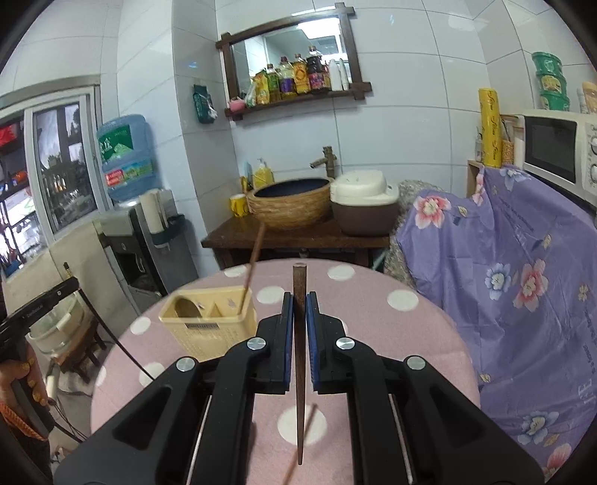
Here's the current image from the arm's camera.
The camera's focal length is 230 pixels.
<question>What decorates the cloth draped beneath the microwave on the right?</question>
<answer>Printed flowers</answer>
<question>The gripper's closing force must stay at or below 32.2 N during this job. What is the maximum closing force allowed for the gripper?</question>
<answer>The maximum closing force allowed is 32.2 N.</answer>
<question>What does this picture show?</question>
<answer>A gripper holds a thin brown stick over a round table in a tiled room, with a yellowish basket on the table and a sink, a mirror shelf of bottles and a microwave behind it.</answer>
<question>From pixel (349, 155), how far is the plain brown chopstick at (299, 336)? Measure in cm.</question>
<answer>113</answer>
